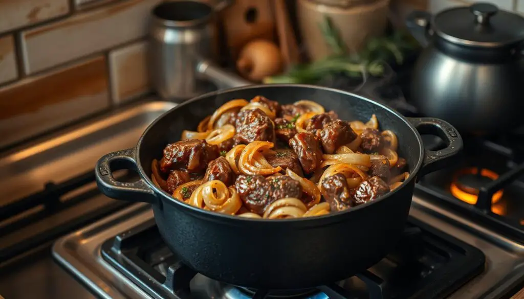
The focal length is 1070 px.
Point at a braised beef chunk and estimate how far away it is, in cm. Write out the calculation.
Pixel: (265, 190)
Endpoints: (237, 191), (301, 188)
Span in the image = sqrt((301 - 237)^2 + (191 - 188)^2) = 64 px
Real span ≈ 5.9 cm
Depth = focal length * real span / span in the image = 1070 * 5.9 / 64 = 98.6 cm
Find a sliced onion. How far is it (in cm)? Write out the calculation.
Pixel: (342, 170)
Endpoints: (320, 177), (361, 170)
Span in the image = sqrt((361 - 320)^2 + (177 - 170)^2) = 42 px
Real span ≈ 4.0 cm
Depth = focal length * real span / span in the image = 1070 * 4.0 / 42 = 101.9 cm
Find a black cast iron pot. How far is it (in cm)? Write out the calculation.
Pixel: (284, 236)
Endpoints: (106, 194), (460, 150)
Span in the image = sqrt((460 - 106)^2 + (194 - 150)^2) = 357 px
Real span ≈ 32.2 cm
Depth = focal length * real span / span in the image = 1070 * 32.2 / 357 = 96.5 cm
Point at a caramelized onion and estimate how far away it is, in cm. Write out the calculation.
Pixel: (346, 159)
Endpoints: (323, 159), (370, 159)
Span in the image = 370 - 323 = 47 px
Real span ≈ 4.6 cm
Depth = focal length * real span / span in the image = 1070 * 4.6 / 47 = 104.7 cm
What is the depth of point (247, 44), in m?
1.52
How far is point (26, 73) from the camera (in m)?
1.30
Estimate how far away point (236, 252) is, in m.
0.95
